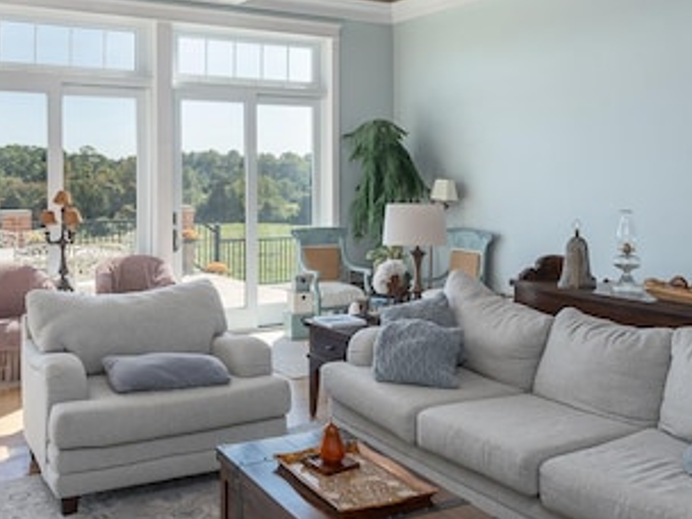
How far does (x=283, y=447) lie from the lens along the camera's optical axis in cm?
292

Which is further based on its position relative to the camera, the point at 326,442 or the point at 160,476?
the point at 160,476

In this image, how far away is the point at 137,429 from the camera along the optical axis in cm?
336

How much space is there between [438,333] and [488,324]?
0.92 feet

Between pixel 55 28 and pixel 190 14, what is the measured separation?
113 cm

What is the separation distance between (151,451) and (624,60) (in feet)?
13.8

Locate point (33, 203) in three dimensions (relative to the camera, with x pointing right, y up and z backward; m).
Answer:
(-2.44, 0.43, -5.72)

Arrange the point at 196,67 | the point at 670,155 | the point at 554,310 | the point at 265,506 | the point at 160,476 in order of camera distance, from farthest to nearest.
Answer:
the point at 196,67 → the point at 670,155 → the point at 554,310 → the point at 160,476 → the point at 265,506

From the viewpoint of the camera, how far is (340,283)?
6.93 meters

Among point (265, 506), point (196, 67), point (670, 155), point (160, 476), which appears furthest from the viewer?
point (196, 67)

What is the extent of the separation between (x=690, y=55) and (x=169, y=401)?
13.2ft

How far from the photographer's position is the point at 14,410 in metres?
4.60

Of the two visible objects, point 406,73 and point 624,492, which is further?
point 406,73

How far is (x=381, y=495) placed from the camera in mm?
2470

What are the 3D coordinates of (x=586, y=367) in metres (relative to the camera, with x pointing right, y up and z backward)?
(1.01, -0.45, -3.55)

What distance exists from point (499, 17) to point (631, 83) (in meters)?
1.37

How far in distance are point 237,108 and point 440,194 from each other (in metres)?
1.96

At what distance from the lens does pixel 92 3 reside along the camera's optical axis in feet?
18.7

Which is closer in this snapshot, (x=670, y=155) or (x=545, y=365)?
(x=545, y=365)

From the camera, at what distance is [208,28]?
6460 millimetres

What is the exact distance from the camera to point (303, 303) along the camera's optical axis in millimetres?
6706

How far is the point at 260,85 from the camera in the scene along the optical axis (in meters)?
6.90

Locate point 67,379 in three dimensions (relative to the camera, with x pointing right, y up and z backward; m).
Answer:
(-1.24, -0.53, -3.34)
